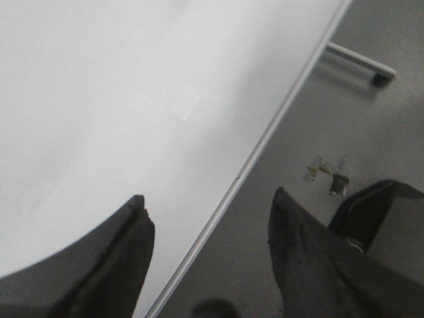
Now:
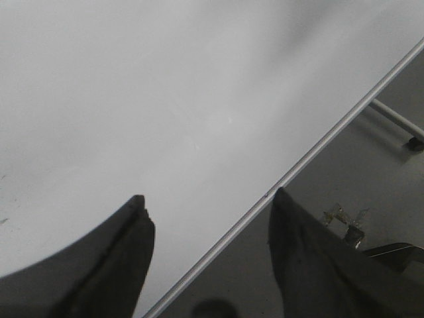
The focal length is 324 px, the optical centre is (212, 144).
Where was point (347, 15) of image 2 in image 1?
out of view
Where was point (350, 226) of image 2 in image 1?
[334, 175]
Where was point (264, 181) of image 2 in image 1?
[230, 165]
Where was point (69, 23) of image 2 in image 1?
out of view
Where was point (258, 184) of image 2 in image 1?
[224, 170]
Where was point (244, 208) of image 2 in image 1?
[216, 197]
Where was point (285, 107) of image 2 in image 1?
[232, 88]
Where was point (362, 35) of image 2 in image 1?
out of view
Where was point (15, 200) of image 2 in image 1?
out of view
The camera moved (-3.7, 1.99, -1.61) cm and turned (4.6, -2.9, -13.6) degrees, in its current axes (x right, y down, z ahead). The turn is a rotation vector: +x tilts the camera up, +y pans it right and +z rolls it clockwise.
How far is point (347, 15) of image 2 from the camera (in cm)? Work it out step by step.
Same point in image 1: out of view, so can't triangulate
Estimated depth ≈ 42.1 cm
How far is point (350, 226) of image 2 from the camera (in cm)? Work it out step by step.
Same point in image 1: (334, 175)
Lens distortion: small
Without the rotation = (334, 175) rotated by (-4.6, 2.9, 13.6) degrees = (341, 233)
Shift in x = 341 - 350 = -9 px, too small to triangulate
Estimated depth ≈ 111.1 cm
